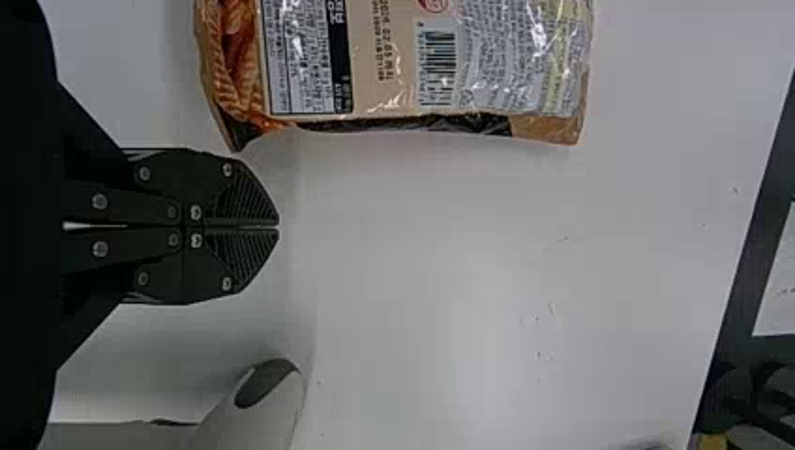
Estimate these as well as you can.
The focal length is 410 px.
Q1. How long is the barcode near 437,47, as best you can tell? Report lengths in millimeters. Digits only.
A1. 37

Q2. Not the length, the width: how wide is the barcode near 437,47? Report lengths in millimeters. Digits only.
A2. 19

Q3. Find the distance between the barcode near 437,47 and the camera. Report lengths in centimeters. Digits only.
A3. 19.7

